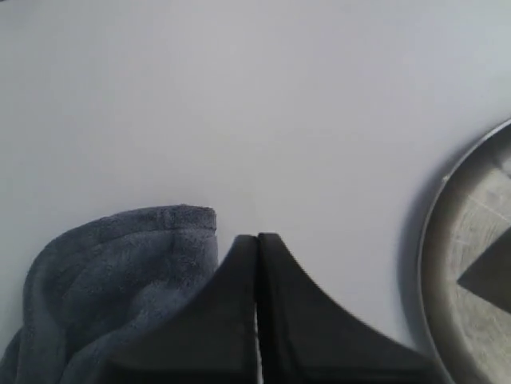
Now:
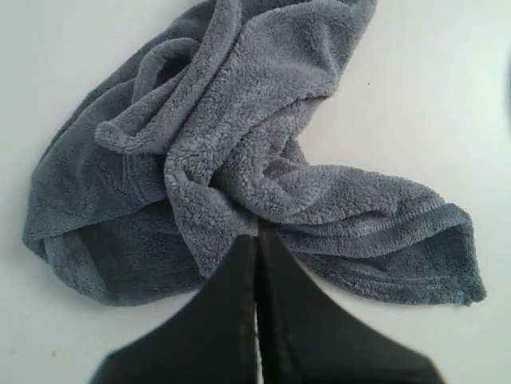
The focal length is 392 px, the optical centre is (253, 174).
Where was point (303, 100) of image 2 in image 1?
out of view
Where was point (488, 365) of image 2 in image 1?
out of view
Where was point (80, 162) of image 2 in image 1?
out of view
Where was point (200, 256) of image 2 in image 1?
out of view
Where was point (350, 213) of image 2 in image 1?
out of view
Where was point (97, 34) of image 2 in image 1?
out of view
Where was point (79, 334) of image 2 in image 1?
out of view
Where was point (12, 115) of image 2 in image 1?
out of view
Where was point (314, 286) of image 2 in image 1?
on the gripper
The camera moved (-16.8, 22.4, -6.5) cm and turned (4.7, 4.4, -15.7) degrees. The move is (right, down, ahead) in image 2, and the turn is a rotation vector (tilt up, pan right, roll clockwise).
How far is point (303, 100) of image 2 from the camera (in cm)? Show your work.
Same point in image 1: out of view, so can't triangulate
Depth ~ 30.1 cm
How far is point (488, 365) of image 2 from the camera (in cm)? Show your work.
Same point in image 1: out of view, so can't triangulate
Depth ~ 30.9 cm
